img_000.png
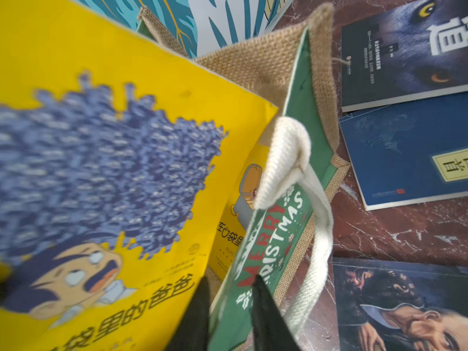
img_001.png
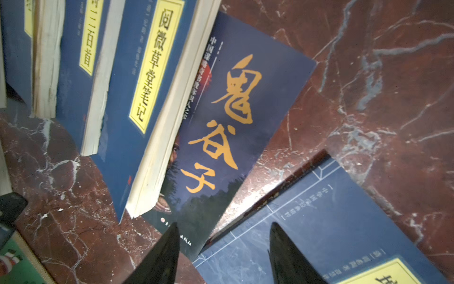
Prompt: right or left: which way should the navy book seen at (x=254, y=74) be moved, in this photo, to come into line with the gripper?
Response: left

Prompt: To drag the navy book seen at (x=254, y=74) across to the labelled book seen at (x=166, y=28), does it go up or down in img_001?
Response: up

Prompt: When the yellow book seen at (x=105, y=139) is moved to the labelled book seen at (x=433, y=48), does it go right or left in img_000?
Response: right

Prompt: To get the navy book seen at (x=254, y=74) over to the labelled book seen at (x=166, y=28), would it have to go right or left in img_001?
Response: left

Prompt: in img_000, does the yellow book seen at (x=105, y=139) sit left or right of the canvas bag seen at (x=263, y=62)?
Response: left

